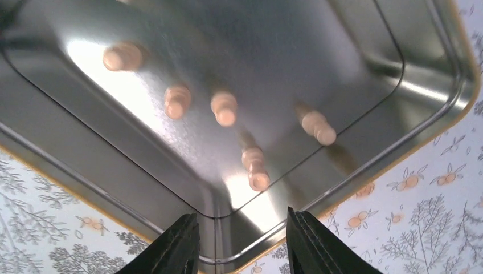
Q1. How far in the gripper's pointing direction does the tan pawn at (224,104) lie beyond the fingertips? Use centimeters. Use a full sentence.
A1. The approach-axis offset between the TCP and the tan pawn at (224,104) is 6.6 centimeters.

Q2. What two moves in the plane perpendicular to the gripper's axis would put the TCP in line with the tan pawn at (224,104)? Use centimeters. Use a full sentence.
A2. To center the tan pawn at (224,104) on the tool axis, the gripper moves 1.5 centimeters to the left and 2.9 centimeters up.

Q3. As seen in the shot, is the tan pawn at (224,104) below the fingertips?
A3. No.

